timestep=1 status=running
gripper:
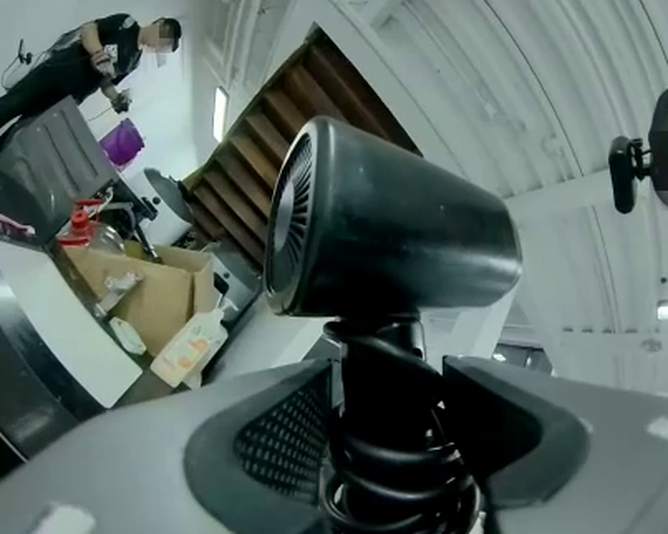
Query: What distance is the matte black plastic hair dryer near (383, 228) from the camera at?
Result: about 0.09 meters
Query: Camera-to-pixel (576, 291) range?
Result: about 1.65 meters
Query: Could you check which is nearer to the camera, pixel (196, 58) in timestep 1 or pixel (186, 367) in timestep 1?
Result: pixel (186, 367) in timestep 1
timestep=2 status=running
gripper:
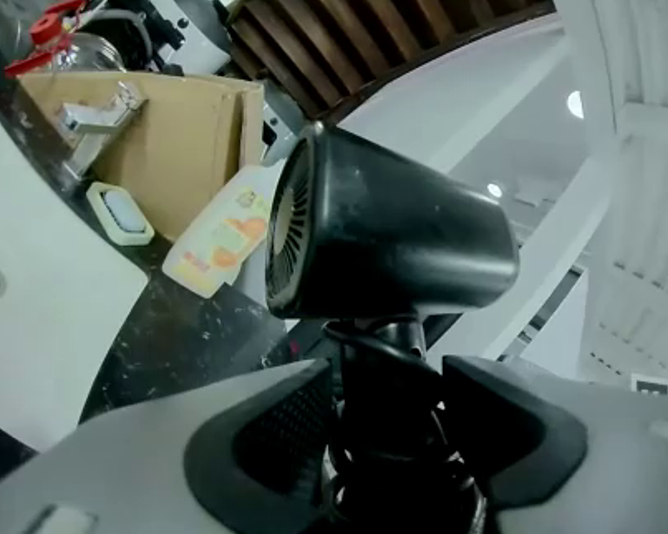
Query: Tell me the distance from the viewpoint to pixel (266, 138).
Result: about 1.28 meters
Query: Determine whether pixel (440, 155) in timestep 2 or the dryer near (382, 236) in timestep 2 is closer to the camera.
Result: the dryer near (382, 236) in timestep 2
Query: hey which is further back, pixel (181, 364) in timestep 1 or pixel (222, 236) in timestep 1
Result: pixel (222, 236) in timestep 1
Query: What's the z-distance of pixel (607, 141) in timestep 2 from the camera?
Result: about 0.84 meters
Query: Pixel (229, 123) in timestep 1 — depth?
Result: about 3.11 meters
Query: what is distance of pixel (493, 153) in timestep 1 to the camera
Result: about 1.41 meters
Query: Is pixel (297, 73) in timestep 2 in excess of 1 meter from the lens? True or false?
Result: true
